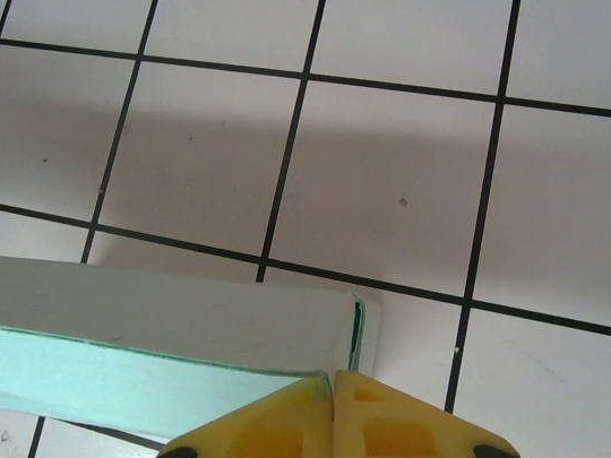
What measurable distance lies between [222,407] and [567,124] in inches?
7.91

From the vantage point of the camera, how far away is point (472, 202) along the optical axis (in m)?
0.21

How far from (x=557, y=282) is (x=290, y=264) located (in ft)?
0.41

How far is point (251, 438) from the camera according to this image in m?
0.07

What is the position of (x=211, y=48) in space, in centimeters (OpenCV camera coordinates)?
(-5.3, -10.1, 25.2)

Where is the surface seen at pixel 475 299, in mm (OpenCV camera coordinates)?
(79, 32, 203)

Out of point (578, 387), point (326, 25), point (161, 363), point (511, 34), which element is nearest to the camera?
point (161, 363)

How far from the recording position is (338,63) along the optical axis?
0.23 meters

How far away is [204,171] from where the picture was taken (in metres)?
0.24

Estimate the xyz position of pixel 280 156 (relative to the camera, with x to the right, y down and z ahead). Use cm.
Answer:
(-1.3, -3.8, 23.3)

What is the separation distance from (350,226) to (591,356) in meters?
0.12

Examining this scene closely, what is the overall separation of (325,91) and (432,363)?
0.479 ft

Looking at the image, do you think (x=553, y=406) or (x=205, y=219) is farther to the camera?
(x=205, y=219)

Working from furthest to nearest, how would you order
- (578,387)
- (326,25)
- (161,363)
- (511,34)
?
(326,25), (511,34), (578,387), (161,363)

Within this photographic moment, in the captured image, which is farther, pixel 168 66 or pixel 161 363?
pixel 168 66

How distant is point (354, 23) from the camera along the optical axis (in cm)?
23.7

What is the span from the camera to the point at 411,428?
2.73 inches

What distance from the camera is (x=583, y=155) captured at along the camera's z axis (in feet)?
0.67

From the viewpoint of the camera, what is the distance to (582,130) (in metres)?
0.20

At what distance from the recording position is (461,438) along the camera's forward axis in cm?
6.3

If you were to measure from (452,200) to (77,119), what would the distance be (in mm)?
214

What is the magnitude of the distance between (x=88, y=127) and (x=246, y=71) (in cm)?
9.7

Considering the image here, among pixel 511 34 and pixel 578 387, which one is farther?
pixel 511 34
